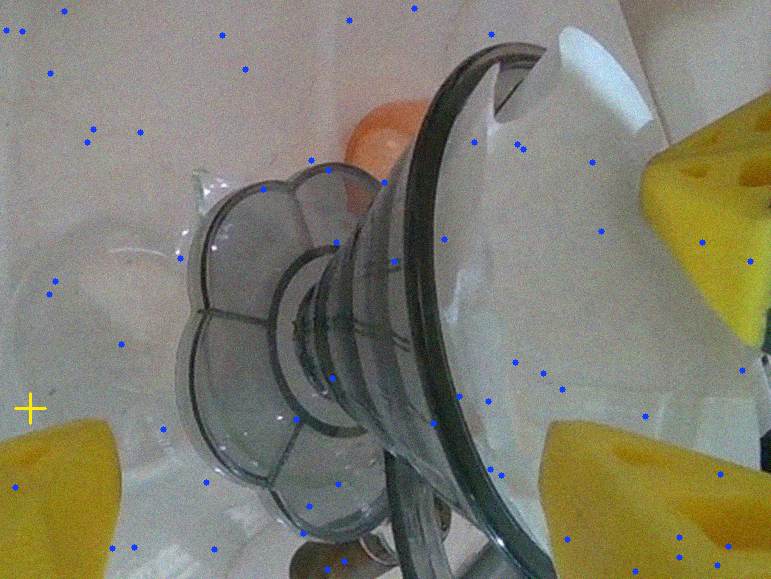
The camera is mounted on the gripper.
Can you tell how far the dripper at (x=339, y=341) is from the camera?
Roughly 14.3 cm
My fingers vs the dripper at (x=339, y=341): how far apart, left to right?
Right 0.2 cm
